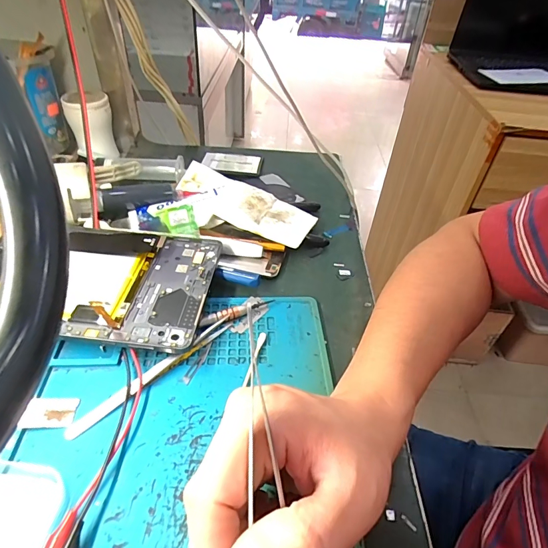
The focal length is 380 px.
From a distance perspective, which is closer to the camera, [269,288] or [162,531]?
[162,531]

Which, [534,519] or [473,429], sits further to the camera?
[473,429]

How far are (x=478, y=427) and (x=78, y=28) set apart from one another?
1.24 m

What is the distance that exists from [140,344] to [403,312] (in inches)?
7.61

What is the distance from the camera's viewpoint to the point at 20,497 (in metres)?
0.21

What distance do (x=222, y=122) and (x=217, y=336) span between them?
2.06 metres

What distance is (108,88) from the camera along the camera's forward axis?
48.4 cm

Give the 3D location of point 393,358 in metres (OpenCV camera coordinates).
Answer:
(0.075, 0.053, 0.237)

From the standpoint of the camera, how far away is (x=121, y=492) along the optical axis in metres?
0.22

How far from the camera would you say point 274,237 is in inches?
14.94

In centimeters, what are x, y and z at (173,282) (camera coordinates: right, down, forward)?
(-8.8, 0.8, 32.9)

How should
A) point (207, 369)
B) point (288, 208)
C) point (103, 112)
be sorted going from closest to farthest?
1. point (207, 369)
2. point (288, 208)
3. point (103, 112)

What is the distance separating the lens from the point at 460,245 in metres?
0.32

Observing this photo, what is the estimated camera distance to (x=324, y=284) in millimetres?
360

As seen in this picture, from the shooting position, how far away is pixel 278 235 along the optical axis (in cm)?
38.3

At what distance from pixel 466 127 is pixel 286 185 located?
0.50 m

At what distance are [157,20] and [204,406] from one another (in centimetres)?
108.7

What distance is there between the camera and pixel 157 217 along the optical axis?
39.2 cm

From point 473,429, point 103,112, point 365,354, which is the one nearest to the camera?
point 365,354

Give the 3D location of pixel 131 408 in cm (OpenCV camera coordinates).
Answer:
(-9.7, 9.2, 25.7)

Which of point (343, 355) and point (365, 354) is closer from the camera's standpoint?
point (365, 354)

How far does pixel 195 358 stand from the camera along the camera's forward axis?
0.960ft

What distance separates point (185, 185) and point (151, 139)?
165 mm
